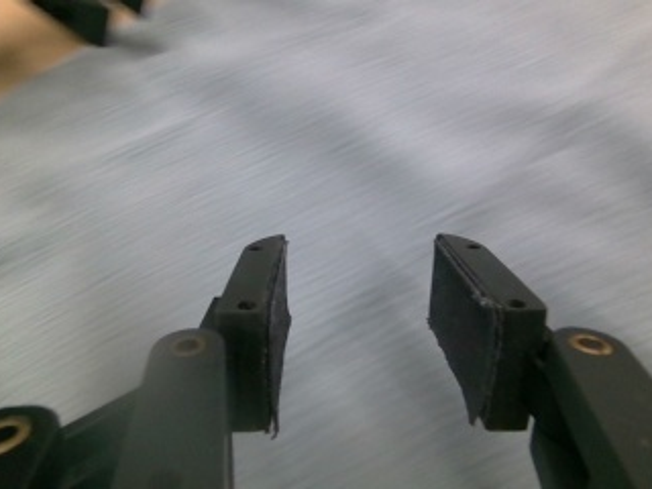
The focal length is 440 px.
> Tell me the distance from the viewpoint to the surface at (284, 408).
13.8cm
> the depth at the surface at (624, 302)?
13.6cm
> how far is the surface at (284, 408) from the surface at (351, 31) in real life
19.2cm
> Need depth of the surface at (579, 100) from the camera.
18.0cm
